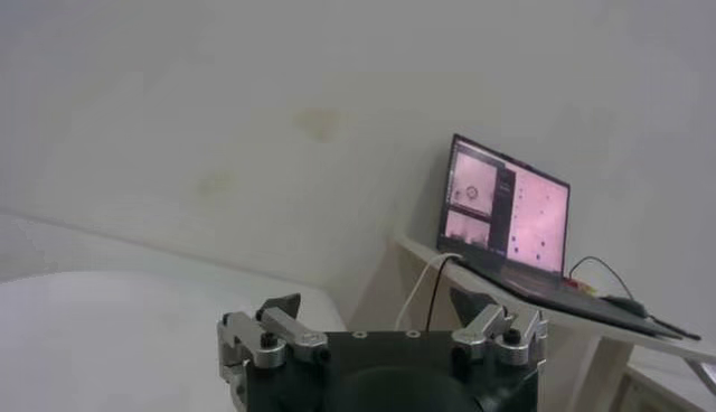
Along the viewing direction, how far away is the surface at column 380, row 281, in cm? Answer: 82.5 cm
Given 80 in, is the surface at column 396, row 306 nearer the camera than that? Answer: Yes
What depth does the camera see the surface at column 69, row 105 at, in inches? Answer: 24.0 in
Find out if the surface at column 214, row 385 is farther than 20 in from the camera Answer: No
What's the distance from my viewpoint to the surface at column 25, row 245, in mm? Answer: 510 mm
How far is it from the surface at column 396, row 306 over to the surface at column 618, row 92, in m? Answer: 0.794 m
